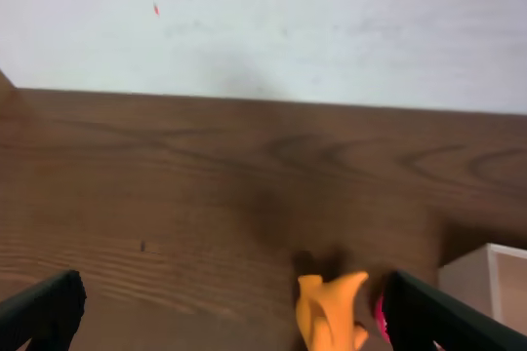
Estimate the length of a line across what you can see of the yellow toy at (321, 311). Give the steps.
Actual size ≈ 5.8 cm
Edges: (296, 311), (353, 311)
Size in the image = 353 - 296 = 57 px
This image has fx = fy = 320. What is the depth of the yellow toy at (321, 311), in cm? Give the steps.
Depth = focal length · actual size / size in the image = 320 · 5.8 / 57 = 32.6 cm
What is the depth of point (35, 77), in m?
0.599
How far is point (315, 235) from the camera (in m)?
0.423
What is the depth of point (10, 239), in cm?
46.7
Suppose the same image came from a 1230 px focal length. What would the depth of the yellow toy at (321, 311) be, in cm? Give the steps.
Depth = focal length · actual size / size in the image = 1230 · 5.8 / 57 = 125.2 cm
